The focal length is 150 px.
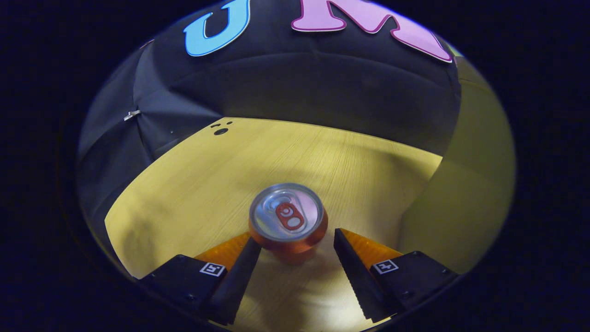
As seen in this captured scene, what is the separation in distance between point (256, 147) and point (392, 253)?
0.372m

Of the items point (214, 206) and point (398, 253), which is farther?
point (214, 206)

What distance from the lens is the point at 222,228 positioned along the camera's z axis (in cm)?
19.5

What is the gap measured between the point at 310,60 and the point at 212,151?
38.0 cm

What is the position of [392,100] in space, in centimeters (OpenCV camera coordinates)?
(23.7, -19.5, 26.5)

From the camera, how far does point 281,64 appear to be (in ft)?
0.940

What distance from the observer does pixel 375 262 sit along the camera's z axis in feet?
0.237

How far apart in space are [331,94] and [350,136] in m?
0.147

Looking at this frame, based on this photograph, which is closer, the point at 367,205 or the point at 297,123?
the point at 367,205

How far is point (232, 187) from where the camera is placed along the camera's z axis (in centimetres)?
26.7

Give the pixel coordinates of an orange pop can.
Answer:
(288,225)

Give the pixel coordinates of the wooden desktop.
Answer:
[194, 185]

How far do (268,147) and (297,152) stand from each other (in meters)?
0.081

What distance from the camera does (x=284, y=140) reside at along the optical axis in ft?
1.293

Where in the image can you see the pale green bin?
(465,185)

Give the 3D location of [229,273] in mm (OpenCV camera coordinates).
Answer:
(-41, 74, 65)

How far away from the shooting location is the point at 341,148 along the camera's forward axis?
35.0cm

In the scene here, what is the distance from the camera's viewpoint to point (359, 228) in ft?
0.611

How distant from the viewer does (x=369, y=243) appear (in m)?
0.103

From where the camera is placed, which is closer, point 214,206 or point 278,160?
point 214,206
